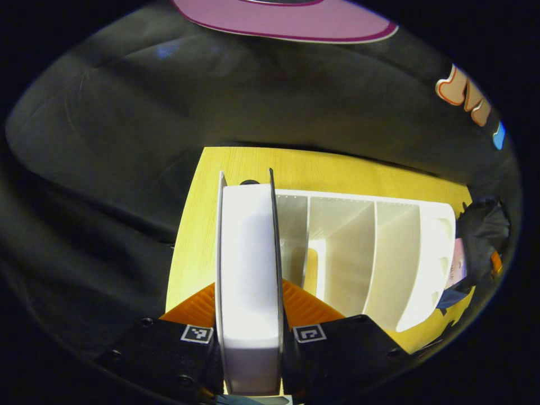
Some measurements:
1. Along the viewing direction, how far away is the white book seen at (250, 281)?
10.4 cm
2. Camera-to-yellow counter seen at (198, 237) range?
32.2 cm
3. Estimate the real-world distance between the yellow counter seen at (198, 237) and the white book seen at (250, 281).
25.2 cm
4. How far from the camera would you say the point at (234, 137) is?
38.0 cm
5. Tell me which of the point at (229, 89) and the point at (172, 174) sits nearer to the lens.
the point at (229, 89)
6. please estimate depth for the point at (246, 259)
11.3 cm
